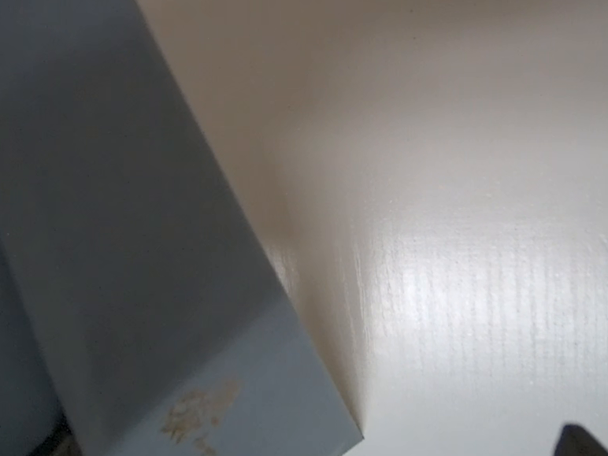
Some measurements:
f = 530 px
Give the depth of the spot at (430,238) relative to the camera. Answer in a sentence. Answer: From the lens, the spot at (430,238) is about 19.8 cm away.
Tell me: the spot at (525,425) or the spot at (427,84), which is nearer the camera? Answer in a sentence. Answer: Weighing the spot at (525,425) against the spot at (427,84) for camera distance, the nearer is the spot at (427,84).
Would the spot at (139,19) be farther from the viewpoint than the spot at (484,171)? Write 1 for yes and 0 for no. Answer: 0
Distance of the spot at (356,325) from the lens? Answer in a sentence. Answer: Looking through the camera, the spot at (356,325) is about 21.7 cm away.
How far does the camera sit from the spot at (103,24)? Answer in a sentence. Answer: The camera sees the spot at (103,24) at a depth of 8.1 cm.
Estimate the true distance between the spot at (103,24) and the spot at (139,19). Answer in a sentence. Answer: The actual distance between the spot at (103,24) and the spot at (139,19) is close to 0.6 cm.
